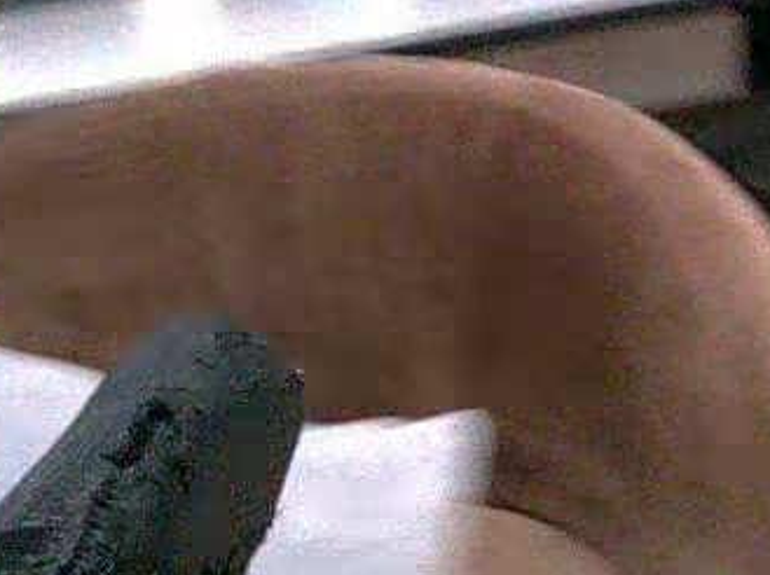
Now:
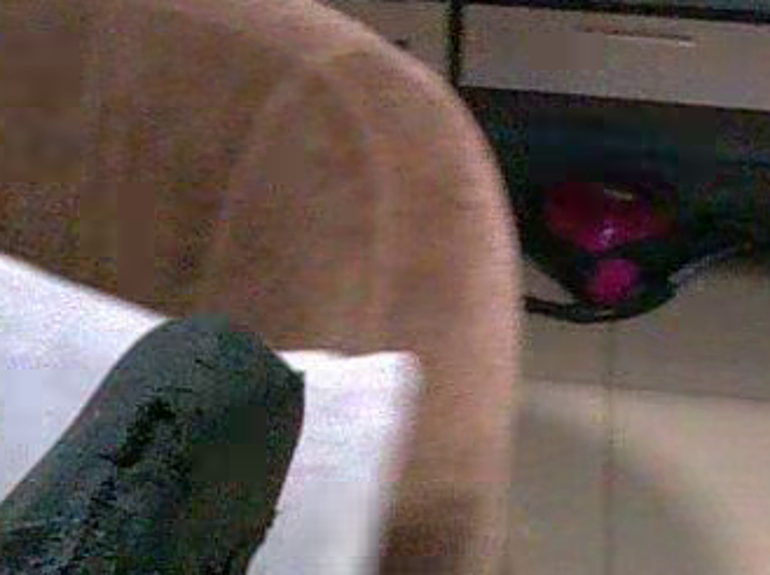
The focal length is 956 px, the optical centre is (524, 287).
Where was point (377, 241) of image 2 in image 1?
[654, 207]
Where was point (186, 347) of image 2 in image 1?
on the gripper
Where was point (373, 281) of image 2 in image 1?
[670, 234]
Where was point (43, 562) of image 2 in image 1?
on the gripper
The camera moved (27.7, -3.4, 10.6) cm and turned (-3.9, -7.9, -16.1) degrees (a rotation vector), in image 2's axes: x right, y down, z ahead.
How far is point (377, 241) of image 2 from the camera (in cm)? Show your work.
Same point in image 1: (654, 207)
Lens distortion: small
Without the rotation = (654, 207) rotated by (3.9, 7.9, 16.1) degrees = (819, 198)
Disparity in x = 819 − 377 = 442 px
Pixels from centre = 819 − 524 = 295 px
Depth = (focal length × move right − pixels from centre × move ahead) / disparity = (956 × 27.7 − 295 × 10.6) / 442 = (26481.2 − 3127) / 442 = 23354.2 / 442 = 52.8 cm
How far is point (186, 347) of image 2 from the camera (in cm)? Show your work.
Same point in image 1: it moves with the camera, so can't triangulate
Depth by eye ≈ 8.3 cm
